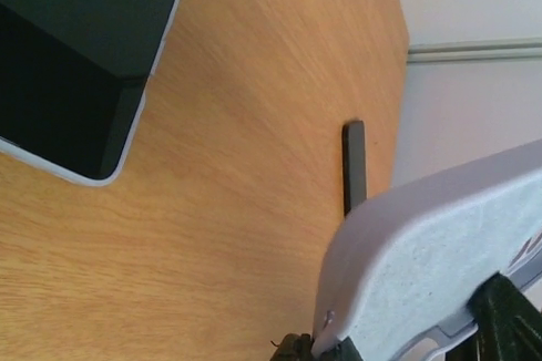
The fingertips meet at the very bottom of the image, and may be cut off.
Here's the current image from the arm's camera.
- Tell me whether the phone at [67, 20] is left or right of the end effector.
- left
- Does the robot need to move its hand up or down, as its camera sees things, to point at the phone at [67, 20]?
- up
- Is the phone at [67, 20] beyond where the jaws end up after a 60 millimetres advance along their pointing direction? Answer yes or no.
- yes
